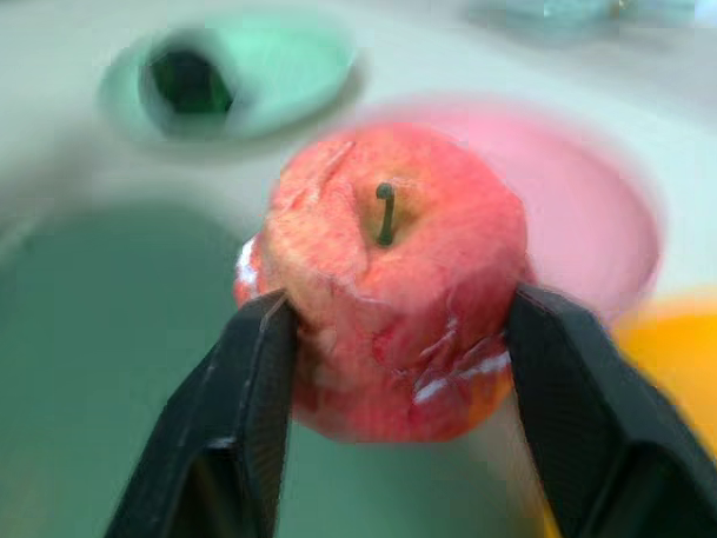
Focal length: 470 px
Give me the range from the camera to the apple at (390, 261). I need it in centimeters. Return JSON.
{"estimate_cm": 8.6}
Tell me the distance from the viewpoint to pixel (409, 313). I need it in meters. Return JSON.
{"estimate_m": 0.081}
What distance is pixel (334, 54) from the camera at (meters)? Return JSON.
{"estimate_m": 0.408}
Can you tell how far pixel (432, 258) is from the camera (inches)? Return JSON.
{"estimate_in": 3.4}
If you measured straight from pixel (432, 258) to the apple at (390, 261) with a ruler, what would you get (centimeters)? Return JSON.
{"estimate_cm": 0.8}
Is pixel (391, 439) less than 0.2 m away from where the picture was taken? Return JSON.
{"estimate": true}
